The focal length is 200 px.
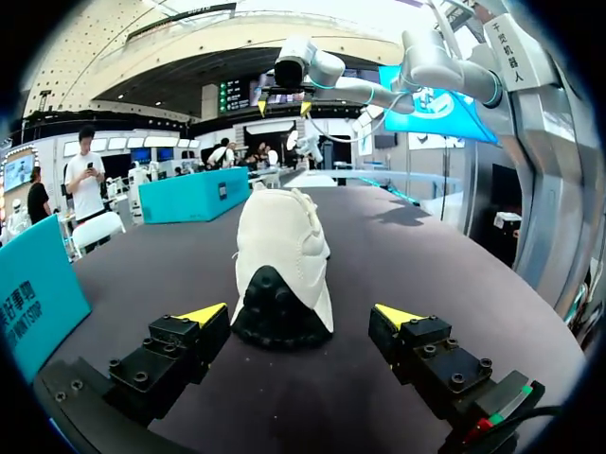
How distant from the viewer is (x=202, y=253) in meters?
0.330

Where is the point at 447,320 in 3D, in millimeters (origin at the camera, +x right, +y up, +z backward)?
(149, -90, -149)

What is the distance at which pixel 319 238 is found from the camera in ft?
0.512

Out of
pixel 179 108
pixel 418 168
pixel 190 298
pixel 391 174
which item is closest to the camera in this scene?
pixel 190 298

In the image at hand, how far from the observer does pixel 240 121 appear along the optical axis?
6345mm

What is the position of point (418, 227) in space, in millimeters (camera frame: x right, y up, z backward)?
(274, 10, -410)

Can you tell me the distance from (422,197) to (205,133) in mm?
7500

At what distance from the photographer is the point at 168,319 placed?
66 mm

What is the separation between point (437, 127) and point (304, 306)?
1.740 meters

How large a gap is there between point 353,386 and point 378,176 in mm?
2356

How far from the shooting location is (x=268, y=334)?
13.9 cm

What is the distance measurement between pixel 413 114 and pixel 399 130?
0.202 meters

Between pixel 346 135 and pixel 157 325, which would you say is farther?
pixel 346 135

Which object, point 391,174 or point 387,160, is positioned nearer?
point 391,174

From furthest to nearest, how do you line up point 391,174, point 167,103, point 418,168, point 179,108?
point 179,108
point 167,103
point 418,168
point 391,174

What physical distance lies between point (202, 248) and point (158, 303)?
17.0 cm

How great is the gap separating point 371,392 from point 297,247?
0.389ft

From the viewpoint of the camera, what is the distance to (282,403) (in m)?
0.097

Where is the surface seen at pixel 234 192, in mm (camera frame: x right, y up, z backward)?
(-242, 142, -689)

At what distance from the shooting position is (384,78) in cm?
120.4

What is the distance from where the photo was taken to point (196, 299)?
0.679 feet

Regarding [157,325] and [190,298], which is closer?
[157,325]

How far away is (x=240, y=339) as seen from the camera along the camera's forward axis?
15.5 cm
